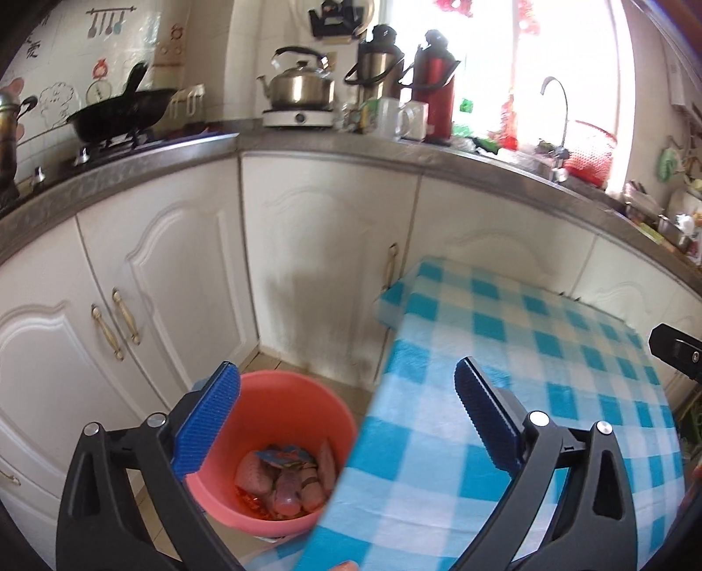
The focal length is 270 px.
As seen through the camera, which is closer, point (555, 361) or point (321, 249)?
point (555, 361)

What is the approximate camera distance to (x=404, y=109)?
1.642 ft

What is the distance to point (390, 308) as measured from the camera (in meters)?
0.600

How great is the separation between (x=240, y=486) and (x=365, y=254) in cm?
53.0

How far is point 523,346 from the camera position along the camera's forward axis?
323mm

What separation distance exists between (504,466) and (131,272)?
54.6 centimetres

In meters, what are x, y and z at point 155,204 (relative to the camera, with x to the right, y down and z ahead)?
(-0.353, -0.153, 0.388)

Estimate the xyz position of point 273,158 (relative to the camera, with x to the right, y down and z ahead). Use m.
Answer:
(-0.162, -0.287, 0.537)

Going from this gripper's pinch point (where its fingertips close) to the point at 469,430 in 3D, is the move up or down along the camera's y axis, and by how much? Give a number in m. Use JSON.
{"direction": "down", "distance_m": 0.104}

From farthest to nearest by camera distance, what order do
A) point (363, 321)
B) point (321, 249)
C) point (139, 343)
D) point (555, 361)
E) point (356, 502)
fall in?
point (363, 321)
point (321, 249)
point (139, 343)
point (555, 361)
point (356, 502)

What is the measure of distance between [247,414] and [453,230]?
496mm

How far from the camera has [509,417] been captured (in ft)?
0.219

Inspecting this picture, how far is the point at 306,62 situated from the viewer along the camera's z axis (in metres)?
0.611

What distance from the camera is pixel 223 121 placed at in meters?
0.728

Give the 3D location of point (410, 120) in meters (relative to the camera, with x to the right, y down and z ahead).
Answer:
(0.160, -0.416, 0.567)

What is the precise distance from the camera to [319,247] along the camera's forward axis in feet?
2.035

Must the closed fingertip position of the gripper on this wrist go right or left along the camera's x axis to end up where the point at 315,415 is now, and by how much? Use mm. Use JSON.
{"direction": "left", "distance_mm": 47}

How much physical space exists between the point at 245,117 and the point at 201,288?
689mm

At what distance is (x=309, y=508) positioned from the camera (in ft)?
1.035

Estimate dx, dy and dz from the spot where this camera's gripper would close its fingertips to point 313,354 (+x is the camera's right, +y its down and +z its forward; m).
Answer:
(-0.108, 0.179, 0.706)

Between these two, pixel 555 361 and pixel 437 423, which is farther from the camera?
pixel 555 361

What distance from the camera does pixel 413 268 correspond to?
1.853ft

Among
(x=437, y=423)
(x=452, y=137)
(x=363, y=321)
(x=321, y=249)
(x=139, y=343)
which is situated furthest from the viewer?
(x=452, y=137)

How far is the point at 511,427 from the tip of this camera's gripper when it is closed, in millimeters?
85

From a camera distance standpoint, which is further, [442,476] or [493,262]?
[493,262]

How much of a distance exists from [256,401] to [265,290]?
439mm

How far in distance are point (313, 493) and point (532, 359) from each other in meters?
0.390
